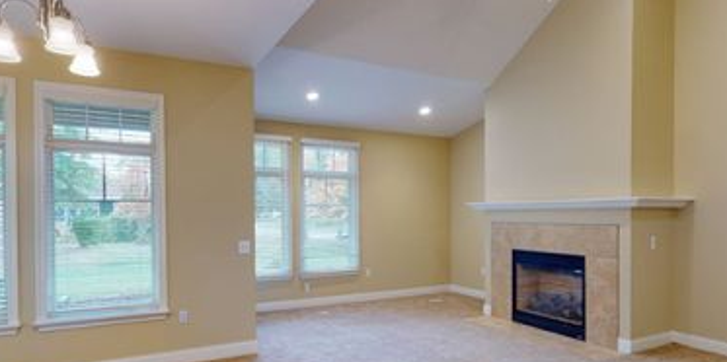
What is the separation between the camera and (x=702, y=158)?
465 cm

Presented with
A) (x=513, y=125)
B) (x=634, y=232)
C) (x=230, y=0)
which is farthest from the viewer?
(x=513, y=125)

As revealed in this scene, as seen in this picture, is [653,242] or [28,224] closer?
[28,224]

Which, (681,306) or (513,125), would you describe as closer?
(681,306)

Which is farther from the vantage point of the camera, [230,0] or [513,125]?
[513,125]

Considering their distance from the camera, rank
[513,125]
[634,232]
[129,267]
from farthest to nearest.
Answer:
1. [513,125]
2. [634,232]
3. [129,267]

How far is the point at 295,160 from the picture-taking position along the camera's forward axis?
6.27 meters

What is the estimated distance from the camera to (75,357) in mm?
3419

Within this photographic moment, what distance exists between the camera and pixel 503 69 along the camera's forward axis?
5.79 meters

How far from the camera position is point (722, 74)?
4559 mm

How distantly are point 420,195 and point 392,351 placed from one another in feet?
11.3

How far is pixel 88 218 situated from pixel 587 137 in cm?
478

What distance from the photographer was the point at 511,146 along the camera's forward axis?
571 centimetres

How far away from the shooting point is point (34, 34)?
335cm

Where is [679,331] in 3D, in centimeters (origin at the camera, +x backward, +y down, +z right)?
(-473, 154, 314)

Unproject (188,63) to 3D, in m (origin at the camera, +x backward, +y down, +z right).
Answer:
(-3.99, -1.03, -1.56)

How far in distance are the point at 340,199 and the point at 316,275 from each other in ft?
3.82

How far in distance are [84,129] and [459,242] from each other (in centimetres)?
563

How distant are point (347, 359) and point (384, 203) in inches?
129

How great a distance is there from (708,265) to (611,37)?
238cm

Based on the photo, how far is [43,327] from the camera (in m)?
3.32

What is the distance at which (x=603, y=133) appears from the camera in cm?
475

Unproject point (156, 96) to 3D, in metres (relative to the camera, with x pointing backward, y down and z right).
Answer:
(-3.84, -0.72, -1.78)
